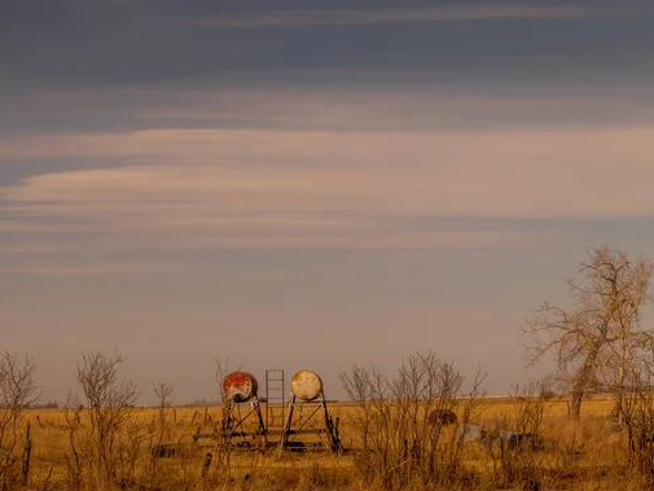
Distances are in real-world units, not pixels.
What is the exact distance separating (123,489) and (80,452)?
6.56 ft

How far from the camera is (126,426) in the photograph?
25319 mm

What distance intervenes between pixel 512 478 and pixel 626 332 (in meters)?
28.8

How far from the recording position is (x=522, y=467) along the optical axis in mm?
23228

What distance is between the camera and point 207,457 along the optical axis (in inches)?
924

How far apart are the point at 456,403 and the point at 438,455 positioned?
1.29 metres

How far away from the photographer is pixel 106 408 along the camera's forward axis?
23026mm

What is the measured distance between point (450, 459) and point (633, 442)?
446 cm

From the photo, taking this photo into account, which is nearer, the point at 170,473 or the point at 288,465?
the point at 170,473

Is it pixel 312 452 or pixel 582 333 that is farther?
pixel 582 333

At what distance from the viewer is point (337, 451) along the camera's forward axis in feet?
113

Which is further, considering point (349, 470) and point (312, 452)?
point (312, 452)

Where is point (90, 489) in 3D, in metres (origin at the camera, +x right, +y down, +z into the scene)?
(-5.27, 5.41, 22.22)

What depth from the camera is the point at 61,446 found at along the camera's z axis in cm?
3737

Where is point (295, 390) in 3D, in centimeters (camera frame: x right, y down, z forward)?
(-116, 542, 3744)

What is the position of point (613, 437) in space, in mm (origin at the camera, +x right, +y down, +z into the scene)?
(10791, 7228, 37827)

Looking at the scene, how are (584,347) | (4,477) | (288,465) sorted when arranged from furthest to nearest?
(584,347) > (288,465) > (4,477)

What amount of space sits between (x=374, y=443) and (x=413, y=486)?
135 cm

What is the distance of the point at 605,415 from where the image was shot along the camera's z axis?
55.6 m

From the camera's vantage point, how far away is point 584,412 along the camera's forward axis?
6179 cm

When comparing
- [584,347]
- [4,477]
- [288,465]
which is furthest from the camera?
[584,347]

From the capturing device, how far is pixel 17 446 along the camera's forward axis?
36.6 metres

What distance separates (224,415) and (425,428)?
301 inches
